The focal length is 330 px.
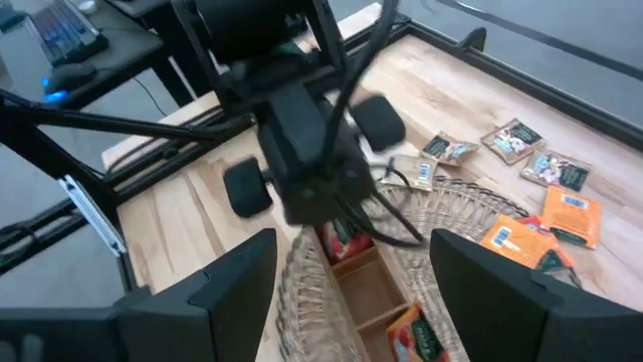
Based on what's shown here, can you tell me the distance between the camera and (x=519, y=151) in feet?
1.666

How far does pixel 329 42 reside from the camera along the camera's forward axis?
194 mm

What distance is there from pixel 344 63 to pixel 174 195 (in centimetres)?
49.6

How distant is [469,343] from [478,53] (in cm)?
68.6

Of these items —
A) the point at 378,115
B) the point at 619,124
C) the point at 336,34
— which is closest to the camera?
the point at 336,34

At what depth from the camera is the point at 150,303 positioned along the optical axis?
0.200 feet

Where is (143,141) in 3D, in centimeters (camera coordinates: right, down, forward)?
(-38.6, -8.9, 69.7)

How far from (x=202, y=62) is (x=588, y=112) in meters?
0.589

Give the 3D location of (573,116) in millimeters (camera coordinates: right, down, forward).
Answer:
(408, -108, 524)

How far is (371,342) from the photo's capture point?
373 millimetres

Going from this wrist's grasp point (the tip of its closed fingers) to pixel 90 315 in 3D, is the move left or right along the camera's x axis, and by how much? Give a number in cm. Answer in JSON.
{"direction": "left", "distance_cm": 3.6}

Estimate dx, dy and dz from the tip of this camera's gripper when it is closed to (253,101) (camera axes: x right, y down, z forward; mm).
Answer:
(-51, -67, 85)

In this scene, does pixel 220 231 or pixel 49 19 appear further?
pixel 49 19

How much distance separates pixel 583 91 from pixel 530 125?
148.8cm

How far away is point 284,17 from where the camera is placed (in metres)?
0.181

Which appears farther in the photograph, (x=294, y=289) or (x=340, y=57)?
(x=294, y=289)

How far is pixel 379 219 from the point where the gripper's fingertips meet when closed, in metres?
0.386

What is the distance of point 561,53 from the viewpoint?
179.2cm

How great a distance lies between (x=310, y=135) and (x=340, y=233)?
254 mm

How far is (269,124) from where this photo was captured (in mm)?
200

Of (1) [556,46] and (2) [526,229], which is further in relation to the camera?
(1) [556,46]

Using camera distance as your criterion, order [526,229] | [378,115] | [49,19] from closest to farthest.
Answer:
1. [378,115]
2. [526,229]
3. [49,19]

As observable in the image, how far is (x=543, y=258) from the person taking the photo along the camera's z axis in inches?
15.67

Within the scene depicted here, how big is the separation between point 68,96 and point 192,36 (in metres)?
0.787

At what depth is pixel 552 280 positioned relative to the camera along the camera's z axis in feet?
0.224

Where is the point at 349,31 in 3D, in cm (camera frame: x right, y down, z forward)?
(6.5, -36.7, 79.0)

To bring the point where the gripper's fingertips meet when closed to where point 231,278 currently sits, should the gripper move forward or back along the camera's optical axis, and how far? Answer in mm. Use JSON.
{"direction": "back", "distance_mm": 38}
